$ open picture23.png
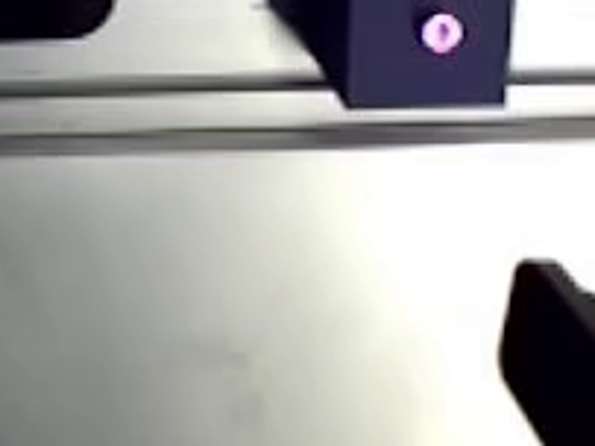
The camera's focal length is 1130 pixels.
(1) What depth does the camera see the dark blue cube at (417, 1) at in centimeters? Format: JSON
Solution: {"estimate_cm": 46.2}
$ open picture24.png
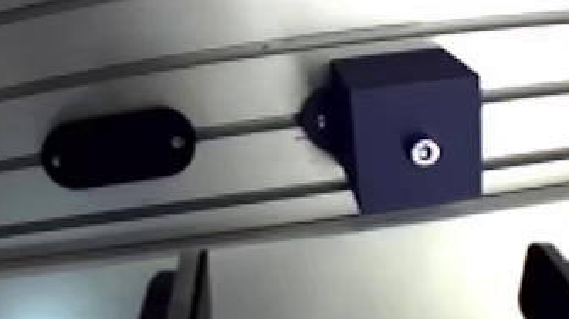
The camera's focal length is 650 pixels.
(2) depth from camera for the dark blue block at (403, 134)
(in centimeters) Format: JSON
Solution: {"estimate_cm": 35.6}
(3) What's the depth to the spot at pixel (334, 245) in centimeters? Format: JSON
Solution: {"estimate_cm": 45.2}
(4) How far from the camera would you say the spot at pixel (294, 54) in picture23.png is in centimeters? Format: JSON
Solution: {"estimate_cm": 53.6}
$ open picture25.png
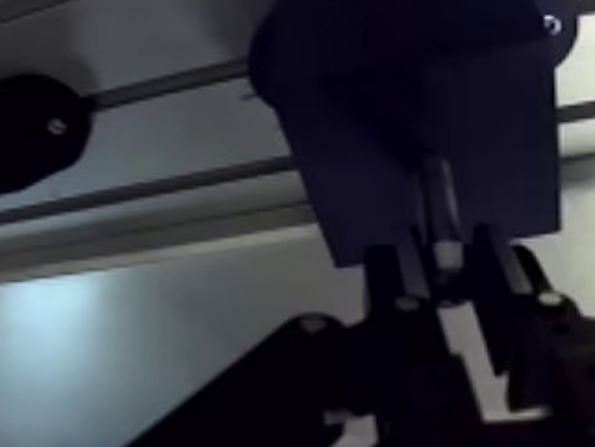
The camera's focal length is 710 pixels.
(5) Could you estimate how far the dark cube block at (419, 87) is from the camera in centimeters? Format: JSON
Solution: {"estimate_cm": 18.0}
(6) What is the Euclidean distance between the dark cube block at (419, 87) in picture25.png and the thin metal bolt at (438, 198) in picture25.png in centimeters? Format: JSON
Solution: {"estimate_cm": 2.9}
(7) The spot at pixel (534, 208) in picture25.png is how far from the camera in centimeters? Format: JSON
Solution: {"estimate_cm": 20.7}
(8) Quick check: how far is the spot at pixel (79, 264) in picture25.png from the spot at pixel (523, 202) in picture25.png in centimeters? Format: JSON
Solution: {"estimate_cm": 21.9}
